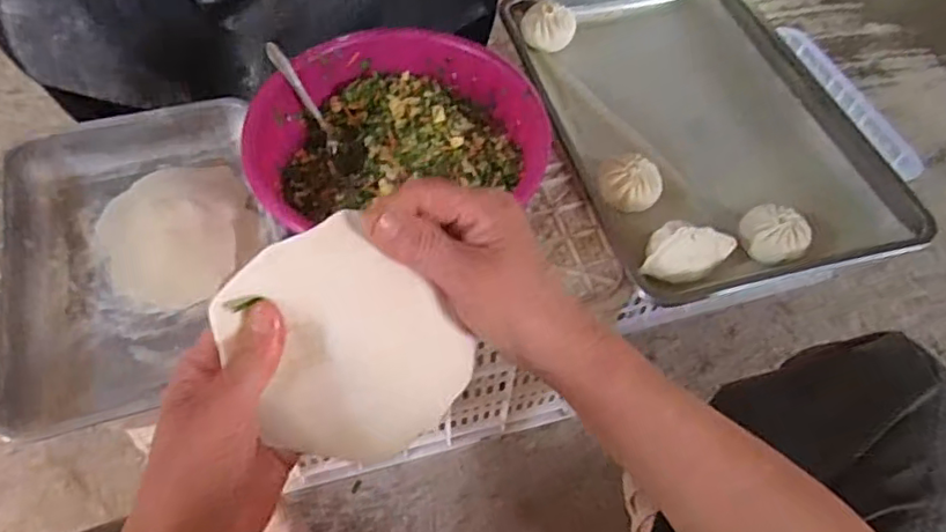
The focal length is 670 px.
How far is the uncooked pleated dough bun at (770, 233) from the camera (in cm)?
84.4
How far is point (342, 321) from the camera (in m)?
0.33
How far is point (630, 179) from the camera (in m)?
0.85
